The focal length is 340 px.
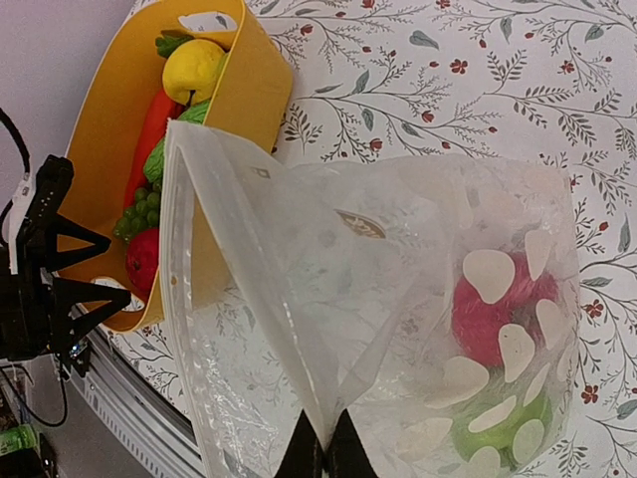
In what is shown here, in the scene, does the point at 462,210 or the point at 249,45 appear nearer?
the point at 249,45

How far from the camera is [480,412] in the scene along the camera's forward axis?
23.2 centimetres

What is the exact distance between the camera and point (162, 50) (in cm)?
32.4

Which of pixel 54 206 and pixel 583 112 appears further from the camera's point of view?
pixel 583 112

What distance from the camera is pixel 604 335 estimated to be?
20.5 centimetres

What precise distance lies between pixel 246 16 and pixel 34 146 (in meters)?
0.57

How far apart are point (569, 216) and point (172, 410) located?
48.0 cm

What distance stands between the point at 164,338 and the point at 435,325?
1.021 feet

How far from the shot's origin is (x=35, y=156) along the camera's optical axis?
49.0cm

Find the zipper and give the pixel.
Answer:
(180,320)

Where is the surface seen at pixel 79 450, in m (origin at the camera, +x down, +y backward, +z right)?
(0.427, -0.466, -0.483)

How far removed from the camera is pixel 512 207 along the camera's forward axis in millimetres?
247

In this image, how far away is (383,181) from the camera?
10.88 inches

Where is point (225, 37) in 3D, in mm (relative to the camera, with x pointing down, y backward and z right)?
(-203, -295, -96)

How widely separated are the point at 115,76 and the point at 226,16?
155mm

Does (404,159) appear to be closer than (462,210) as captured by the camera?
No

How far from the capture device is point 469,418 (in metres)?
0.23

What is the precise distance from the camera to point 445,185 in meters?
0.26

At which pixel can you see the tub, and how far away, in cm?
[239, 89], 23.5 cm
